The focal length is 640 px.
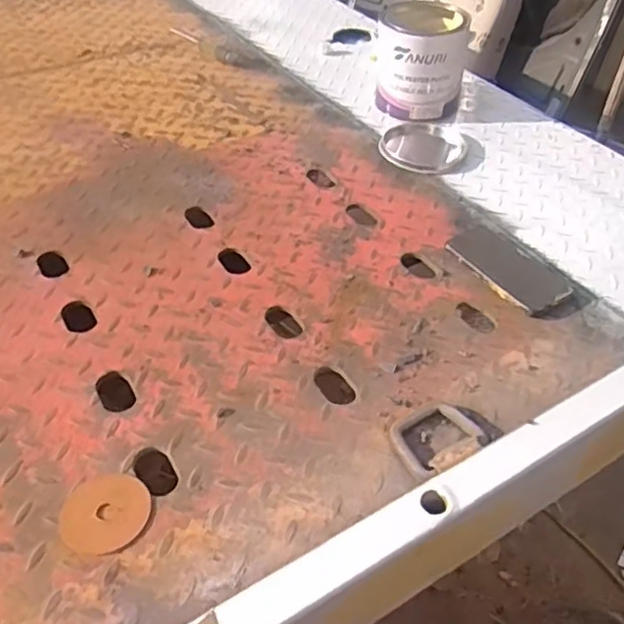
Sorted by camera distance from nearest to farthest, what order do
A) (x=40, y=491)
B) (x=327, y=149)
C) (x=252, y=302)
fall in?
(x=40, y=491)
(x=252, y=302)
(x=327, y=149)

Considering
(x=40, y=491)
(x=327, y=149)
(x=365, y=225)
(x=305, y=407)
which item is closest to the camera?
(x=40, y=491)

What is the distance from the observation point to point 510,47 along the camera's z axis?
238.7 centimetres

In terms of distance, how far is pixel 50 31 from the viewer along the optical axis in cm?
136.8

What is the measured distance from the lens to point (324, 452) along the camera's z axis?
615 mm

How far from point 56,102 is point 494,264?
82.5cm

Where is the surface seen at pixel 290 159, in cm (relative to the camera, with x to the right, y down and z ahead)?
(-3.4, -24.0, 100.2)

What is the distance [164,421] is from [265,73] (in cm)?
82.8

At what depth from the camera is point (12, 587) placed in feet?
1.718

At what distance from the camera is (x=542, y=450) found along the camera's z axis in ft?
1.821

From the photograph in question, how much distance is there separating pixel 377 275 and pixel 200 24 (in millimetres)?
932

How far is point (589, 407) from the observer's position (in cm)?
58.5

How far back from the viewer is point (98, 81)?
120.3cm

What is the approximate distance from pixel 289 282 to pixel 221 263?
0.309ft

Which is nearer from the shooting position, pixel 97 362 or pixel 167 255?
pixel 97 362

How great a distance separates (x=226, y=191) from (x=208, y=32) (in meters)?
0.632

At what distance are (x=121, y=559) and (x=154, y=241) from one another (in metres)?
0.431

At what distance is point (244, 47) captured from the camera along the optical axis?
132.4 centimetres

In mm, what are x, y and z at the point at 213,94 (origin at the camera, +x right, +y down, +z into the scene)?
(-180, -399, 1166)

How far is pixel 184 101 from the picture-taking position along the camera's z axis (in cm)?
114.2

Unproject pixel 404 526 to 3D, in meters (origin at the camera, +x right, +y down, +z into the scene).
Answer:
(0.074, 0.170, 0.506)

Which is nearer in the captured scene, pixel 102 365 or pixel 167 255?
pixel 102 365

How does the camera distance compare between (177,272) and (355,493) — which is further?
(177,272)
